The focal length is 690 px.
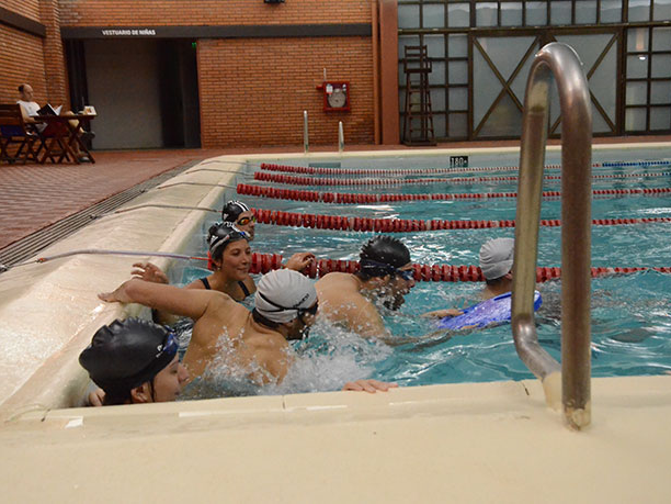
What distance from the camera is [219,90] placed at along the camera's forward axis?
654 inches

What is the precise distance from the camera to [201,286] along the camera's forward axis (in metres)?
3.39

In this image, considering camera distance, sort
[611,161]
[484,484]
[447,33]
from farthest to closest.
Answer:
1. [447,33]
2. [611,161]
3. [484,484]

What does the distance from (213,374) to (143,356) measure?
67 centimetres

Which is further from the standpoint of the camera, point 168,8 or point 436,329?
point 168,8

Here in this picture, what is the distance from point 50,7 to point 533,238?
16548mm

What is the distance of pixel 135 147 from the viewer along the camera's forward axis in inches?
769

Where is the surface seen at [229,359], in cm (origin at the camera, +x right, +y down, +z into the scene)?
(-40, 41, 263)

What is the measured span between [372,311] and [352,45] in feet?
45.8

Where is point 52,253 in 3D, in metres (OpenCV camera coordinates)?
(-1.49, 0.01, 3.67)

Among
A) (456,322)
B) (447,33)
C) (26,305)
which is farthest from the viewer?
(447,33)

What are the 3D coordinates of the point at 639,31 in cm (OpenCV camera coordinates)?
(700, -507, 1571)

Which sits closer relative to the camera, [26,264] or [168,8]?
[26,264]

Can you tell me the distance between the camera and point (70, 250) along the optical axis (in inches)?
144

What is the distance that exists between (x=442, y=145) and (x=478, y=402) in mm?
14284

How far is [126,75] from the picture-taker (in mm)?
18844

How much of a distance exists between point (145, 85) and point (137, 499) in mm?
19215

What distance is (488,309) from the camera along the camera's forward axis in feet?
10.8

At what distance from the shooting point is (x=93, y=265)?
3.36m

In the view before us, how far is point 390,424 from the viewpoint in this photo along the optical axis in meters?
1.42

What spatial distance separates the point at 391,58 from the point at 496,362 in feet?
44.9

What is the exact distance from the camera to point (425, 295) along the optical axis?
14.5ft

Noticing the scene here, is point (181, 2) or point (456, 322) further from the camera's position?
point (181, 2)
